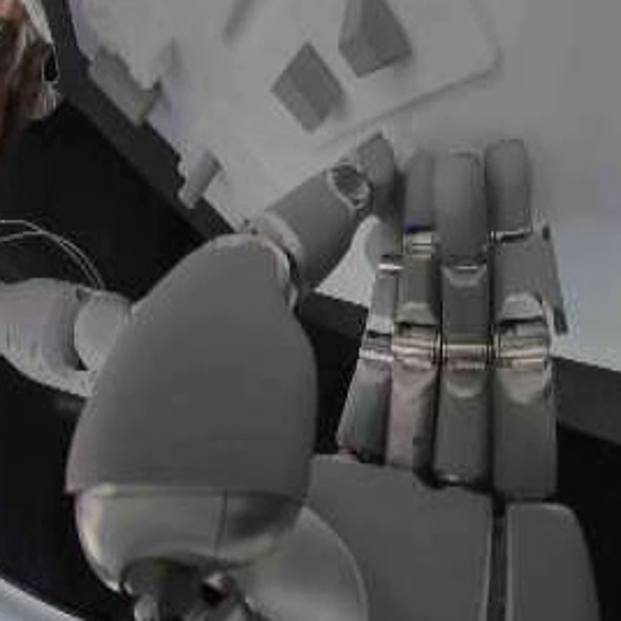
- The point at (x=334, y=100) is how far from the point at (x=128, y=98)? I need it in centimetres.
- The point at (x=334, y=100) lies at a distance from the point at (x=128, y=98) of about 19.7 centimetres.
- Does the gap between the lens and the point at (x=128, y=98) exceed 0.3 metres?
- No
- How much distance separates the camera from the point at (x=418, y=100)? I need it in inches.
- In this image, the depth of the point at (x=418, y=100) is roughly 4.1 inches.
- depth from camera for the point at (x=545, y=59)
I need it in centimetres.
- The point at (x=545, y=59) sits 6.3 centimetres from the camera.
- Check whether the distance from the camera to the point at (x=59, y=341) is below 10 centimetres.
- No
